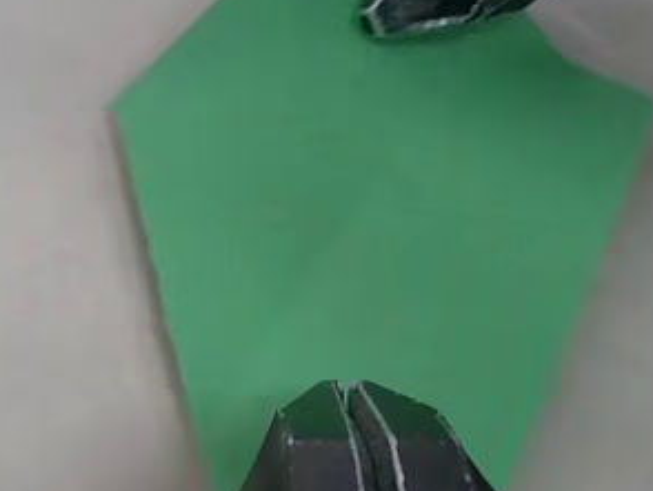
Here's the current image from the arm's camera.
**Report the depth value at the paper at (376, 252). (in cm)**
About 12.4 centimetres.

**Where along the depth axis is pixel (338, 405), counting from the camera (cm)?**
About 8.8 centimetres.

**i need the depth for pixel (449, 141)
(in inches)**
About 5.9 inches.

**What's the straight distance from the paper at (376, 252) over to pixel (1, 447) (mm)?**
About 57 millimetres.

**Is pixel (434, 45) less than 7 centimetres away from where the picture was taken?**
No.

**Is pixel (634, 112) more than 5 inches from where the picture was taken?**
Yes.

